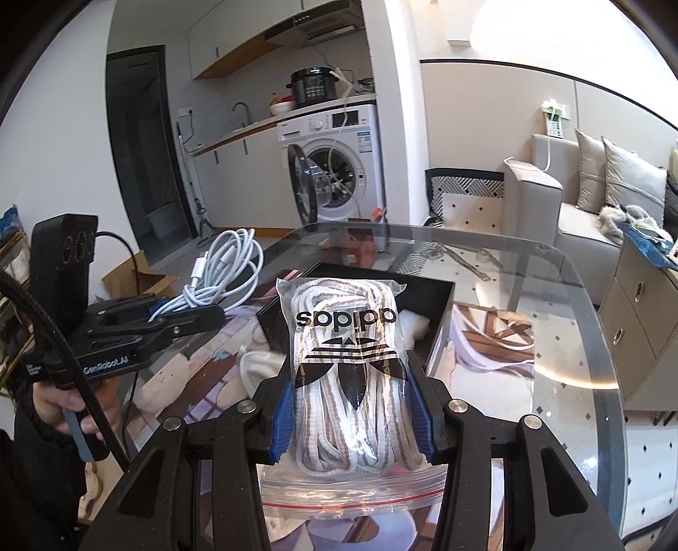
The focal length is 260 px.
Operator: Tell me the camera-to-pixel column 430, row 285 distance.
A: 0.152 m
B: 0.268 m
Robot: B
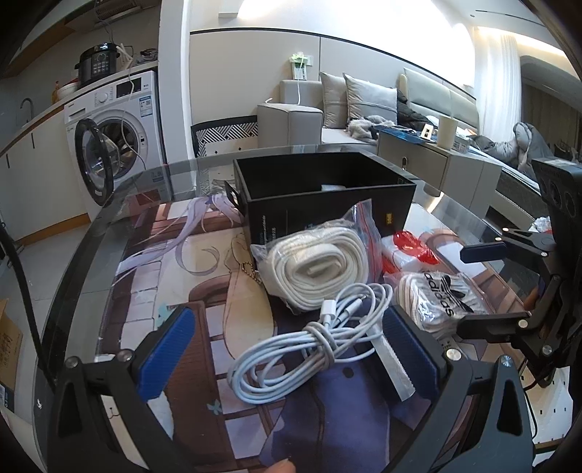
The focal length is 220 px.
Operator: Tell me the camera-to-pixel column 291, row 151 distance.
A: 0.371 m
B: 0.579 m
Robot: B
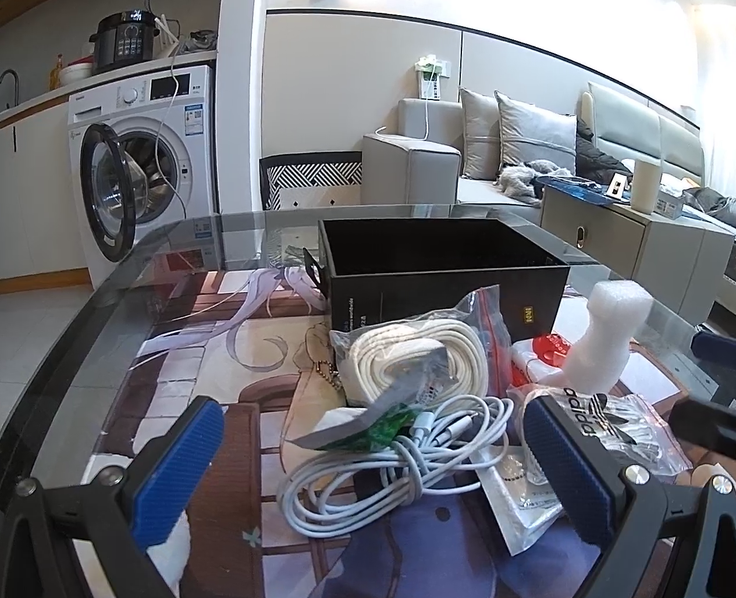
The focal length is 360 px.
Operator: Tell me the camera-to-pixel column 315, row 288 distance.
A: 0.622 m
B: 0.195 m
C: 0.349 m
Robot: C
